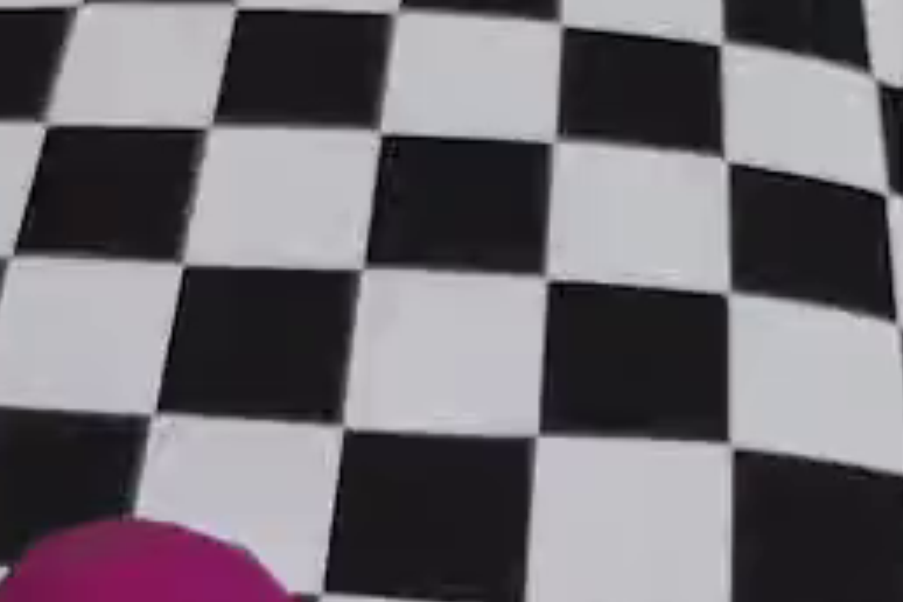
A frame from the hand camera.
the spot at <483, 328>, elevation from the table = 0.000 m
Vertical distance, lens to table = 0.166 m
